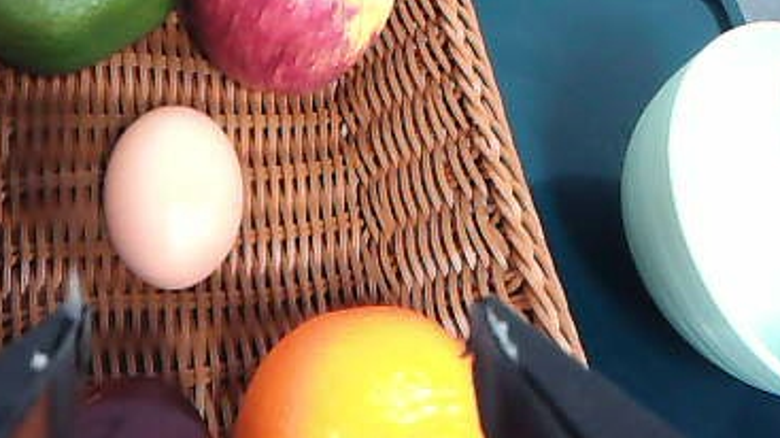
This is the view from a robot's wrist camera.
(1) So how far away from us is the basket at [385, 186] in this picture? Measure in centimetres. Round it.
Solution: That's 35 centimetres.
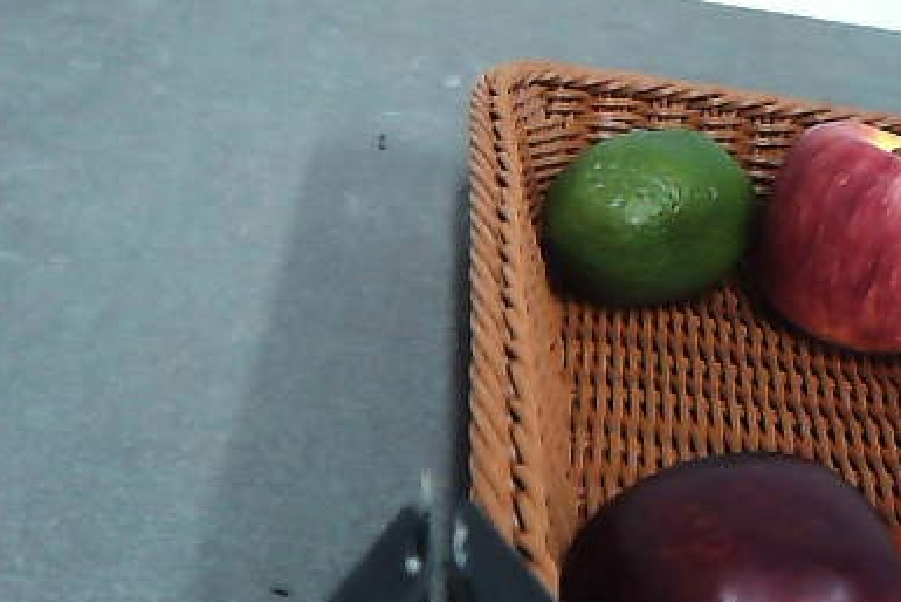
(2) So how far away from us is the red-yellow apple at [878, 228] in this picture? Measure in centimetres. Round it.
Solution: That's 33 centimetres.
